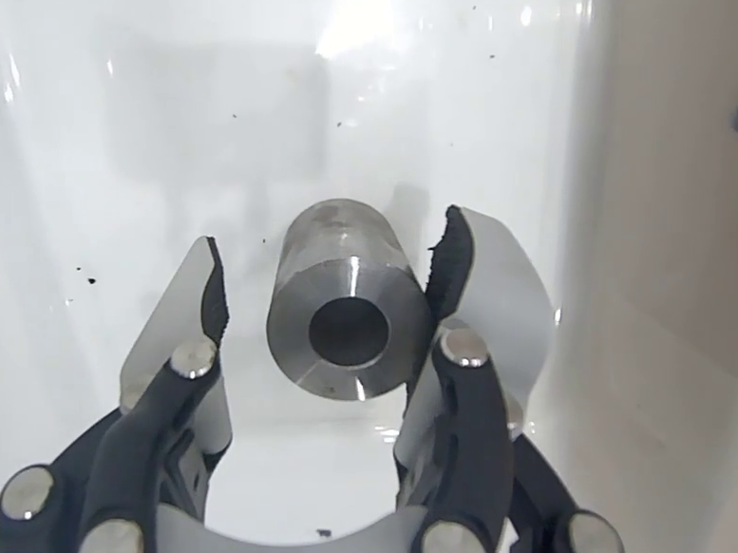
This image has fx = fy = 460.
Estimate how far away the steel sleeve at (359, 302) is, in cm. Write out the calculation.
Actual size ≈ 3.5 cm
Opposite edges: (275, 286), (430, 317)
Size in the image = √((430 - 275)² + (317 - 286)²) = 158 px
Distance from the camera = focal length · actual size / size in the image = 460 · 3.5 / 158 = 10.2 cm
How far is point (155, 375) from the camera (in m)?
0.085
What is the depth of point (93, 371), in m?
0.168
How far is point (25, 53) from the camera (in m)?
0.131
